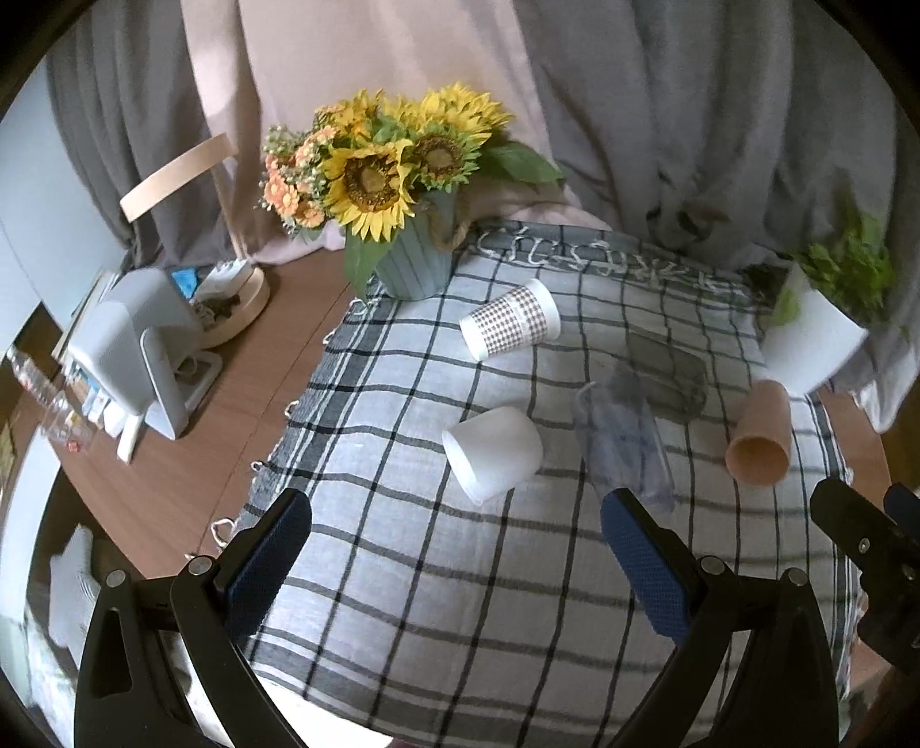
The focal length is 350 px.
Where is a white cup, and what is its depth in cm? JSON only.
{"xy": [493, 450], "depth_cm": 25.9}
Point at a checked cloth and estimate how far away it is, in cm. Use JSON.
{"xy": [432, 619], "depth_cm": 23.7}
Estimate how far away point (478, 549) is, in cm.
27.1
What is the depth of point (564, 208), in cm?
47.9
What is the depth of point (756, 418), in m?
0.250
